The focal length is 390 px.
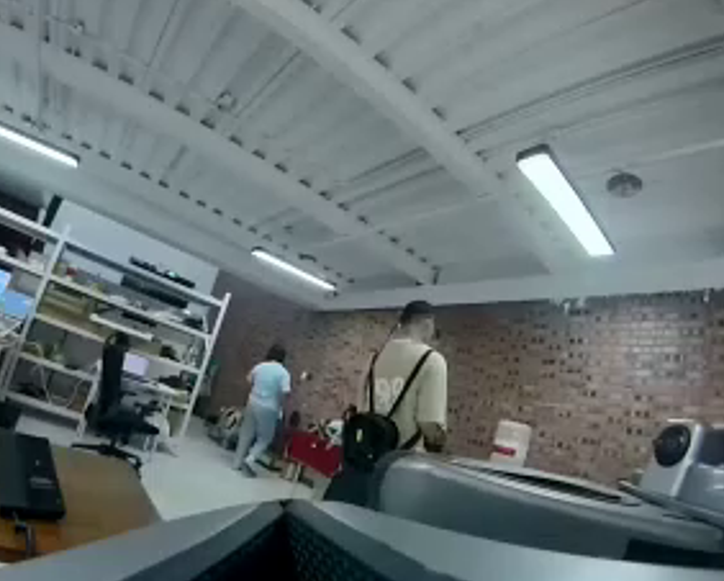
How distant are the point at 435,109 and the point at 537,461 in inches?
105.95

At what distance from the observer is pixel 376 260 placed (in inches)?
186.16

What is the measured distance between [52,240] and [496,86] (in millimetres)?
4130

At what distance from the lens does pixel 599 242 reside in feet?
7.94

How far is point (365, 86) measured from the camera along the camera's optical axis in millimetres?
1971

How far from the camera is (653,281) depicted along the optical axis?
9.088 feet

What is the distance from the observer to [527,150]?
1920mm

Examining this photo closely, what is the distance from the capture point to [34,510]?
17.10 inches

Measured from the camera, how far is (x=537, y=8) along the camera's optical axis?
1.55 metres

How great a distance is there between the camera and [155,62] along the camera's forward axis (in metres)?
2.22

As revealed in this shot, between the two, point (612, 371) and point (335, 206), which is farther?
point (335, 206)

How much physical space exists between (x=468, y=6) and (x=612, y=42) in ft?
2.38

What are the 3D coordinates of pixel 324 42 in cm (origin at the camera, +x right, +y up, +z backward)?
(-15.2, 125.7, -176.6)

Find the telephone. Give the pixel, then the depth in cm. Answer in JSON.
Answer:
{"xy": [24, 476], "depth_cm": 46.6}

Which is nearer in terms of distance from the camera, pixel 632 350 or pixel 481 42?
pixel 481 42

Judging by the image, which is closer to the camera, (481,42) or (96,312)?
(481,42)

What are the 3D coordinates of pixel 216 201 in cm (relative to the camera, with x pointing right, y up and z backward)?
(-163.3, 102.8, -413.9)

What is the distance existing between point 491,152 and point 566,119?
1.799 ft
